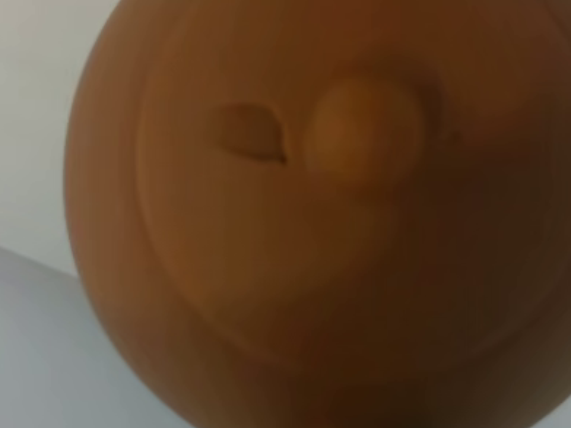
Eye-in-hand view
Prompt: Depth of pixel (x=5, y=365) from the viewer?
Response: 38.9 centimeters

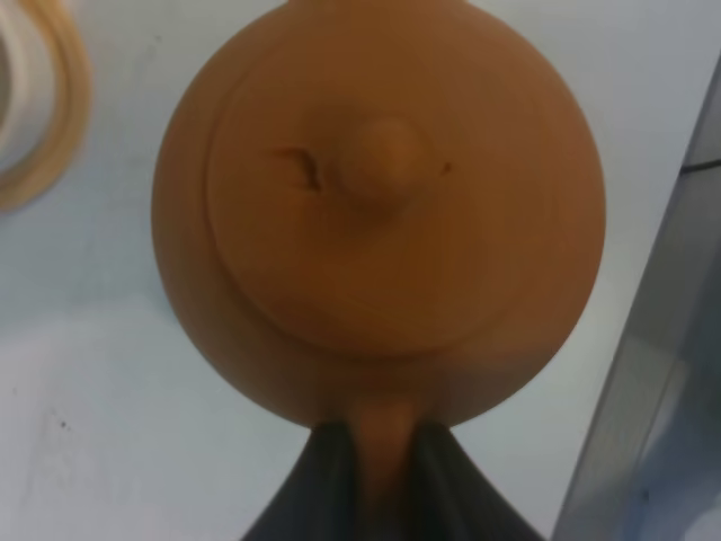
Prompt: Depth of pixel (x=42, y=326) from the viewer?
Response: 21.3 centimeters

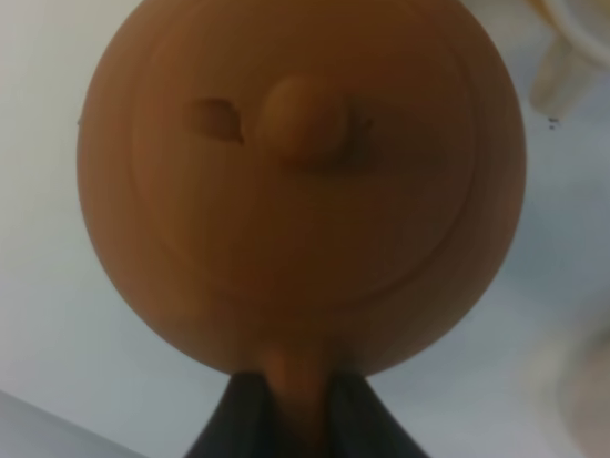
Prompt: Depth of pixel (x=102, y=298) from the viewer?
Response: 28.7 centimeters

